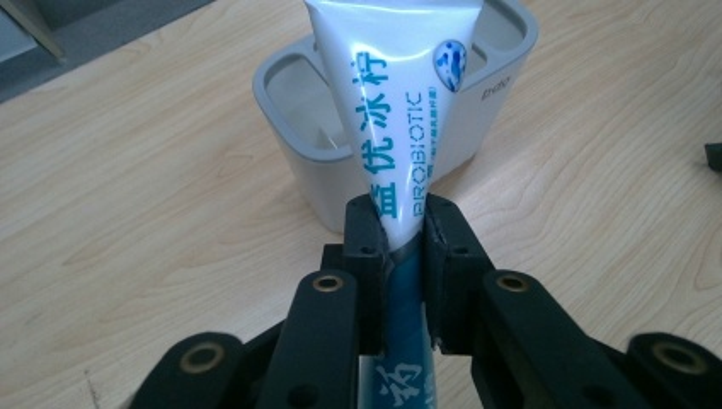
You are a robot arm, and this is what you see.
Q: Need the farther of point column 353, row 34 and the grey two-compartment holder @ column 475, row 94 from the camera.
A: Probably the grey two-compartment holder @ column 475, row 94.
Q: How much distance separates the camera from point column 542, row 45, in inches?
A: Approximately 13.4 in.
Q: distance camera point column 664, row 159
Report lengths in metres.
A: Estimated at 0.288 m.
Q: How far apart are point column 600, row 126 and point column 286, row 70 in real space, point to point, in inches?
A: Around 10.2 in, point to point.
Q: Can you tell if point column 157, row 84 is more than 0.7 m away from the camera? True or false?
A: False
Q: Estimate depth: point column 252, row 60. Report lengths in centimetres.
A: 34.2 cm from the camera.
